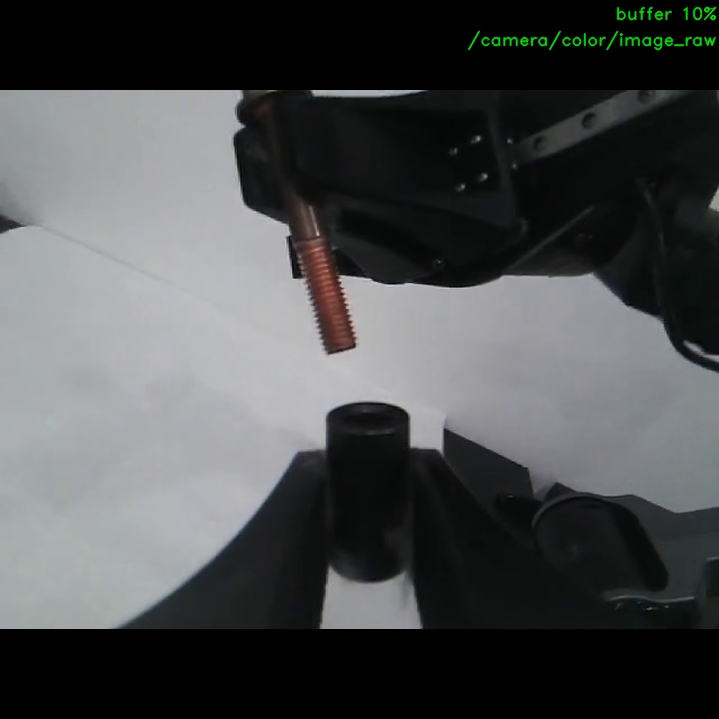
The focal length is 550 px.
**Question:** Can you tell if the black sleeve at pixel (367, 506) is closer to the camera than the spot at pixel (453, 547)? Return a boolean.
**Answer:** False

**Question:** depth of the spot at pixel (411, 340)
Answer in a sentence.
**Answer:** Relative to the camera, the spot at pixel (411, 340) sits at a depth of 24.9 inches.

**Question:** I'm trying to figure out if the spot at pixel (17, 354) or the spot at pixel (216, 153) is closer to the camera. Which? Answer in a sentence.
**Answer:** Of the spot at pixel (17, 354) and the spot at pixel (216, 153), nearest the camera position is the spot at pixel (17, 354).

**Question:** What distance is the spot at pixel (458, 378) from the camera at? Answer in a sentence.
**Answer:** The scene depth at the spot at pixel (458, 378) is 25.1 inches.

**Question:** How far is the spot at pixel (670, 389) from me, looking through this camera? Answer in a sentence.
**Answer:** As far as I can tell, the spot at pixel (670, 389) is 22.8 inches from the camera.

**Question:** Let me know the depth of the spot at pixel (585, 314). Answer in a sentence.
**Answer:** The estimated depth of the spot at pixel (585, 314) from the camera is 22.3 inches.

